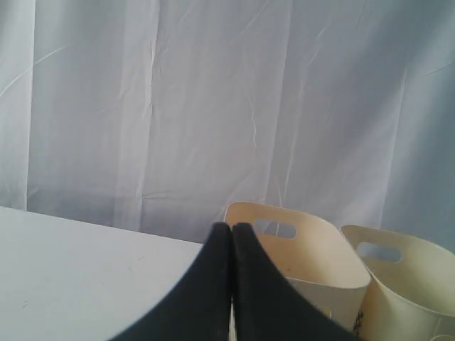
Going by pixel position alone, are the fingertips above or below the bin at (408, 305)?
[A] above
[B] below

[A] above

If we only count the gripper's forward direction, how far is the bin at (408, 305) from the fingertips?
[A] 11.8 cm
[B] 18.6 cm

[B] 18.6 cm

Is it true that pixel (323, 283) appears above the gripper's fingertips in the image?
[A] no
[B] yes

[A] no

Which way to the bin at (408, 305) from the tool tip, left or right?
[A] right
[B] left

[A] right

